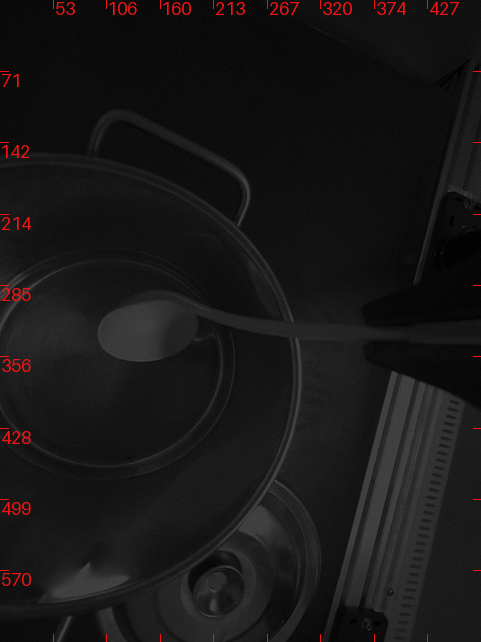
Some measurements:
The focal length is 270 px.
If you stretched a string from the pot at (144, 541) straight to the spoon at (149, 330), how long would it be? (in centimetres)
16.4 cm

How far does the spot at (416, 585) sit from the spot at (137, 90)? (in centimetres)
75.3 cm

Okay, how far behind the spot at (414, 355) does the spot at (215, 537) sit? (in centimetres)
8.9 cm

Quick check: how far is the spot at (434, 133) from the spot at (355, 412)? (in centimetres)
44.3 cm

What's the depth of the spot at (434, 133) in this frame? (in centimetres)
45.7 cm

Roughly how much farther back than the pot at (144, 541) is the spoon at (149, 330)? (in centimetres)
7.5 cm

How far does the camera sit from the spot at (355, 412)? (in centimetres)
38.3 cm

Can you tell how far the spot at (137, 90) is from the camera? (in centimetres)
35.7 cm

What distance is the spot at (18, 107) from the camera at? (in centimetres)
32.3 cm

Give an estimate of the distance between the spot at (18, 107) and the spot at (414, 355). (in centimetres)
45.2 cm

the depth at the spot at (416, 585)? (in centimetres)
37.4 cm

